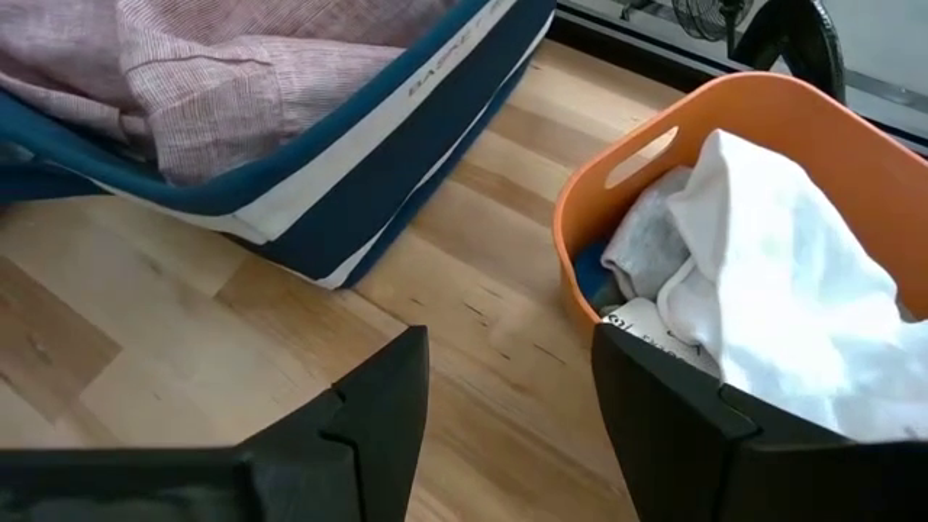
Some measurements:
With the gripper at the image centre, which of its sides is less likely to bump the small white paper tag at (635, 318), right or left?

left

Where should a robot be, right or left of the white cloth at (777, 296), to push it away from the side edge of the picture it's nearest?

right

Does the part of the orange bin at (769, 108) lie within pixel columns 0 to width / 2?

no

